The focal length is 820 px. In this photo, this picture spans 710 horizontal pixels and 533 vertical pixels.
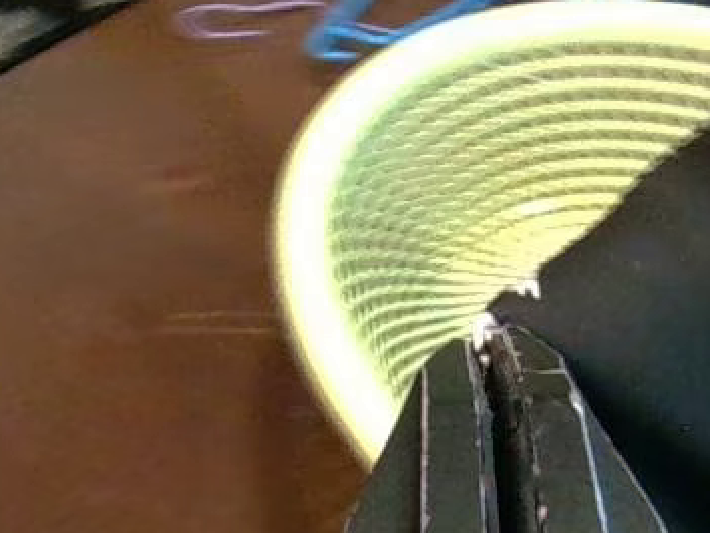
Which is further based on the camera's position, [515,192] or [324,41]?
[324,41]

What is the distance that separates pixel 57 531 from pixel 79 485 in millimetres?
19

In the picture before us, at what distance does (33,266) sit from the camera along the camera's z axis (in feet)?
1.34

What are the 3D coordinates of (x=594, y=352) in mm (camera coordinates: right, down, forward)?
(30, 11, 102)

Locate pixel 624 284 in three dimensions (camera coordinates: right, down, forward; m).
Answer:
(0.037, 0.003, 0.111)

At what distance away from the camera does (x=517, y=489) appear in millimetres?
73

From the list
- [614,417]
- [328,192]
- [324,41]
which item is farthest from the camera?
[324,41]

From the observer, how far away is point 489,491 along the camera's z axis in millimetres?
71

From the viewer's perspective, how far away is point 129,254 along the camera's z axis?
412 mm

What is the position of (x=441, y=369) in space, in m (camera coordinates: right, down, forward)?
(0.009, 0.011, 0.088)

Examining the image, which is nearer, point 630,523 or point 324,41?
point 630,523

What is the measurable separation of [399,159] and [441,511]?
0.26 meters

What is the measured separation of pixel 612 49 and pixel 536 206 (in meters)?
0.07

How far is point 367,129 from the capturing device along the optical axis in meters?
0.31

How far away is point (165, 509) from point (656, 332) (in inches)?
9.68

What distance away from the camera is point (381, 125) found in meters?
0.31

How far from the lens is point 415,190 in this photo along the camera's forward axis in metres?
0.33

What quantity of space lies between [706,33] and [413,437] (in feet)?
1.02

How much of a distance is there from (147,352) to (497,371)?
0.974ft

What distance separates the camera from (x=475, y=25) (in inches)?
13.02

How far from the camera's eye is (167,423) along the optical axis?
33.8cm

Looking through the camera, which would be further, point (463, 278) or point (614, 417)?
point (463, 278)

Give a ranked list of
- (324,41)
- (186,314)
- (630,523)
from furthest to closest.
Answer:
(324,41) > (186,314) > (630,523)
